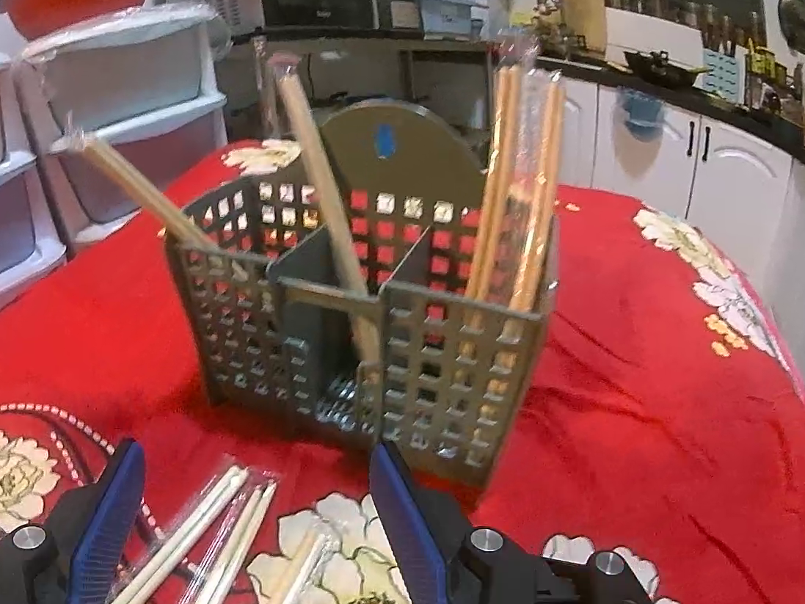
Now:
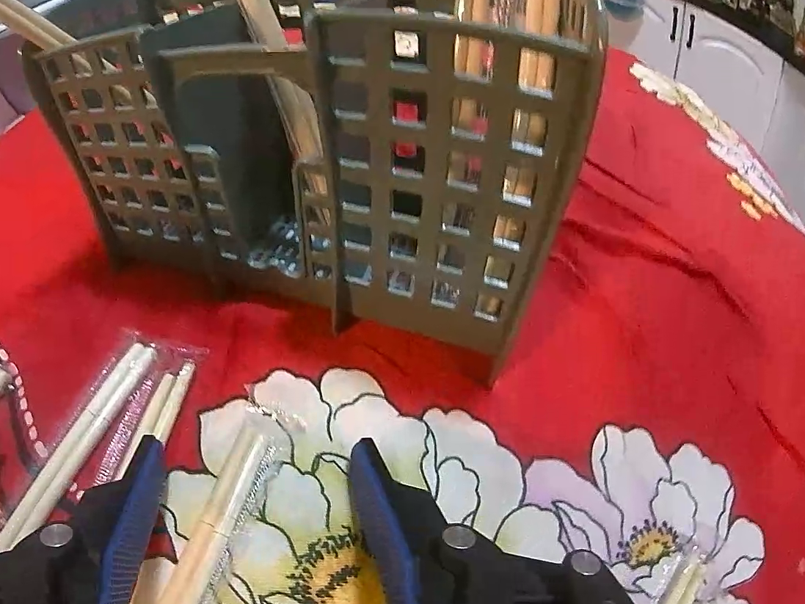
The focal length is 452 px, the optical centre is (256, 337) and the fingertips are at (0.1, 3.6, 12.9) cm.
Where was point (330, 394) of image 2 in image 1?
[367, 510]
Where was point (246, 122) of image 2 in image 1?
[322, 317]
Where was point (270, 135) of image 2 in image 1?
[337, 329]
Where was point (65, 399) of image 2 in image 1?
[177, 500]
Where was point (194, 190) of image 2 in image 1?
[286, 365]
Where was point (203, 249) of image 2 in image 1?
[285, 404]
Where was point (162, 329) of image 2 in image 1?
[251, 456]
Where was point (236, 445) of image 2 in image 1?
[304, 540]
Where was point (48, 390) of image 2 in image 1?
[161, 491]
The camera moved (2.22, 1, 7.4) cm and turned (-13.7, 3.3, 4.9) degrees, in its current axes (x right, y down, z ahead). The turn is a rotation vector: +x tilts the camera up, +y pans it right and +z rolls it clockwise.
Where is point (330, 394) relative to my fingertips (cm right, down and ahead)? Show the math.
In image 1: (367, 510)
Lens distortion: too large to triangulate
Depth by eye ≈ 14.1 cm
Right of the camera = (x − centre x) × depth / focal length = (330 − 256) × 14.1 / 452 = 2.3 cm
Down from the camera = (y − centre y) × depth / focal length = (394 − 337) × 14.1 / 452 = 1.8 cm
Offset = (right, down, depth) − fingertips = (2.3, 1.8, 14.1) − (0.1, 3.6, 12.9) = (2.2, -1.8, 1.2) cm
Between the fingers? no
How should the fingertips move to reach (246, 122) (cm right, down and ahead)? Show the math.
In image 1: (322, 317)
Lens distortion: too large to triangulate
Depth by eye ≈ 14.4 cm
Right of the camera ≈ -0.4 cm
Down from the camera ≈ -7.4 cm
Offset = (right, down, depth) − fingertips = (-0.4, -7.4, 14.4) − (0.1, 3.6, 12.9) = (-0.5, -11.0, 1.5) cm
Between the fingers? no
